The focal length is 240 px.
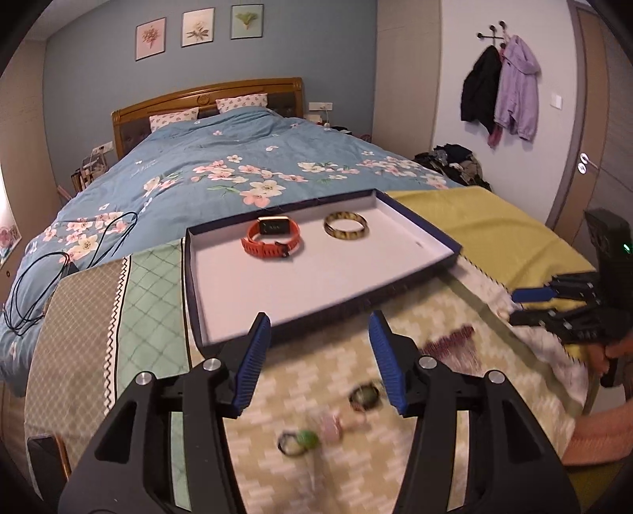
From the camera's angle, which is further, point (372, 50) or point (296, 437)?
point (372, 50)

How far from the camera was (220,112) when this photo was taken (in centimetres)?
166.7

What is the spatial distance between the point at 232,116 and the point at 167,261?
5.810 feet

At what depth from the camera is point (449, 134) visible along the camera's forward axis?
1.602m

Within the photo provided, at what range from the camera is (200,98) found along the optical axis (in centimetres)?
160.0

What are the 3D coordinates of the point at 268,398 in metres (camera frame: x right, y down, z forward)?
(-0.037, 0.106, 0.154)

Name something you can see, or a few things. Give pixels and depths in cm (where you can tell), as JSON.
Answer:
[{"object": "orange watch", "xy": [273, 237]}, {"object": "gold bangle", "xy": [346, 231]}, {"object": "phone", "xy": [44, 455]}, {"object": "dark blue tray", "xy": [419, 225], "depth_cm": 32.1}]

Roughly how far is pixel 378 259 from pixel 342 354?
5.35 inches

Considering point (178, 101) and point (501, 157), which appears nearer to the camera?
point (501, 157)

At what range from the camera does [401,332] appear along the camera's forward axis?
20.5cm

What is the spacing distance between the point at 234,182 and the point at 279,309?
19.24 inches

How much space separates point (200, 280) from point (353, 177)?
626 mm

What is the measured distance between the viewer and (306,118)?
2167 millimetres

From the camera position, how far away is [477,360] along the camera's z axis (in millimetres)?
173

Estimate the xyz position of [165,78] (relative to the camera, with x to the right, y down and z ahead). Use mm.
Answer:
(-1352, -1555, 1385)

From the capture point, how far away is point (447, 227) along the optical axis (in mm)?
355

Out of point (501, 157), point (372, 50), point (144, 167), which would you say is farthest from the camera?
point (372, 50)

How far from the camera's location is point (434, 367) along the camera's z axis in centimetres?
6.7
